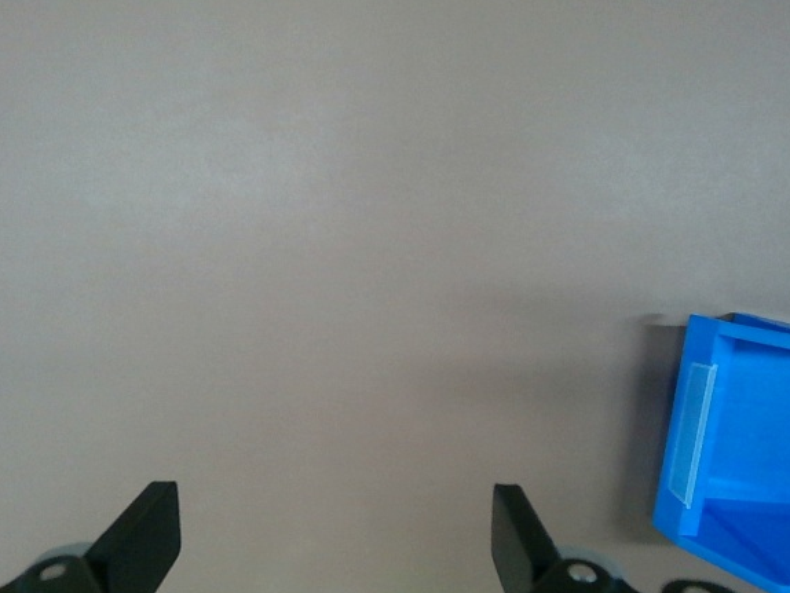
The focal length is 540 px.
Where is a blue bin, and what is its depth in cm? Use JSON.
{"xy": [731, 497], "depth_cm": 61.7}
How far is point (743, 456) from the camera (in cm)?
60.9
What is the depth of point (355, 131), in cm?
57.3
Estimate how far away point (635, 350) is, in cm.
59.8
